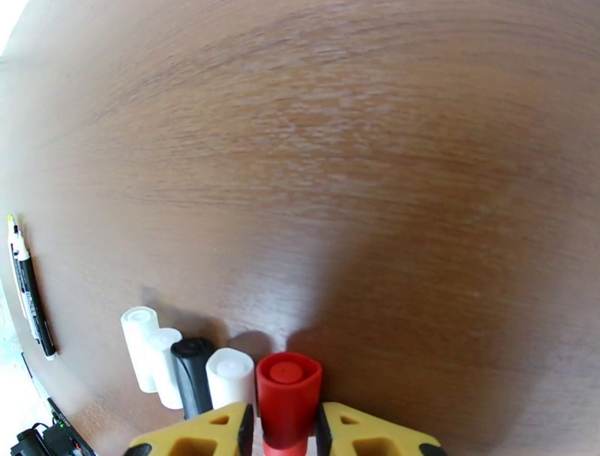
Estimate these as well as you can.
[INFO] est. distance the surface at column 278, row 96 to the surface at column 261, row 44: 1.7 cm.
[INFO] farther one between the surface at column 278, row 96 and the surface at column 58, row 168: The surface at column 58, row 168.
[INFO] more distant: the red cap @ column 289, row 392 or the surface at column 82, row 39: The surface at column 82, row 39.
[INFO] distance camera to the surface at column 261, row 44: 7.1 cm.
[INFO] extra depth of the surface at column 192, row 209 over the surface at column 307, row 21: 3.2 cm.
